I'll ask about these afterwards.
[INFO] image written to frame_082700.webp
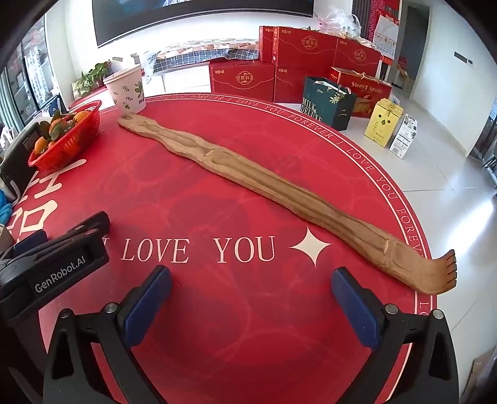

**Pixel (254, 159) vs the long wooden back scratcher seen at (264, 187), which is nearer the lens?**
The long wooden back scratcher seen at (264, 187).

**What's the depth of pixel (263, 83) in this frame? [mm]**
1023 mm.

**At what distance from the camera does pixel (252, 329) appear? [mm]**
93 mm.

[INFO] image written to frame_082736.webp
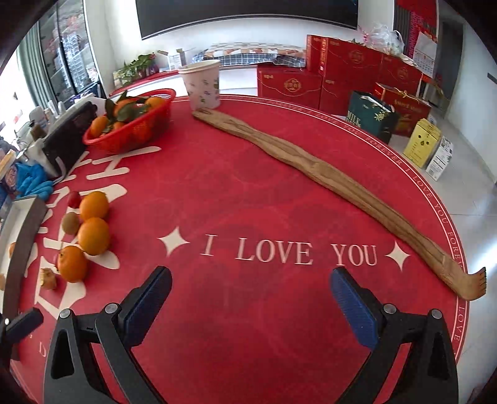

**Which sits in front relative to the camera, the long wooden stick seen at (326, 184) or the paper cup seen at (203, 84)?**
The long wooden stick.

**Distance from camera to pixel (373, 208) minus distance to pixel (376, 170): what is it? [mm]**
-42 mm.

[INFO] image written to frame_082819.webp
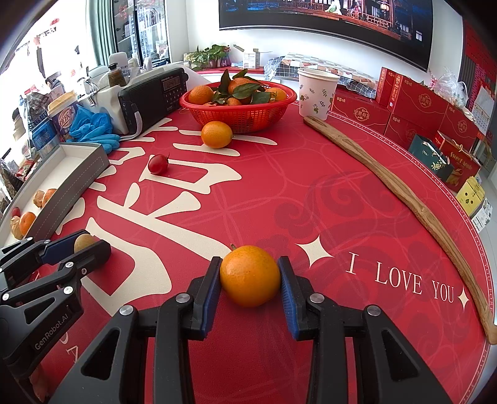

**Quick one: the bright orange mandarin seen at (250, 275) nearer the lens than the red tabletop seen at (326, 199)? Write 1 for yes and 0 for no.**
1

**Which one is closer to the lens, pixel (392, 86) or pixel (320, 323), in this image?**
Pixel (320, 323).

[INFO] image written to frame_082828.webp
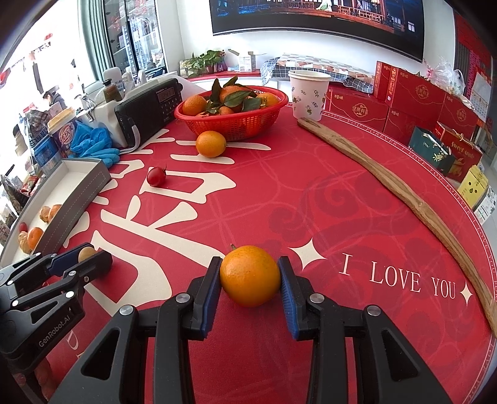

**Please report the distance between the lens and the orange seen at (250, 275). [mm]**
93 mm.

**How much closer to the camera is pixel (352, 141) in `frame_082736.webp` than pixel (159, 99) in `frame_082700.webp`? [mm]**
60 mm.

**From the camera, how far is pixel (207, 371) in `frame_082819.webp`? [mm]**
82 mm.

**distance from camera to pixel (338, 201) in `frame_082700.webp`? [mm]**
145 mm.

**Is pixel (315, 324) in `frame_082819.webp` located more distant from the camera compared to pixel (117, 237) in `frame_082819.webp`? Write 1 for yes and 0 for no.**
0

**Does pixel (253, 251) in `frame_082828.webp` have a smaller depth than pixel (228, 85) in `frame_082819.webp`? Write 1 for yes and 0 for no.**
1

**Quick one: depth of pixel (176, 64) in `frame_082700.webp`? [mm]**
970 mm.

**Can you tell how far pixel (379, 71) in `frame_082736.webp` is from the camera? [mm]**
770 mm.

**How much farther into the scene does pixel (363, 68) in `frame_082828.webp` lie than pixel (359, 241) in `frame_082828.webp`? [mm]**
921 mm.

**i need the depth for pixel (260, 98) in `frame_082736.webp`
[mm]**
309 mm.

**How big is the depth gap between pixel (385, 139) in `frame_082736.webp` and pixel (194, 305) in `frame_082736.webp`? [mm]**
730 mm.

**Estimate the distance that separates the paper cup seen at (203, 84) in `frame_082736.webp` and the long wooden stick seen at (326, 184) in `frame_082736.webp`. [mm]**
240 mm.

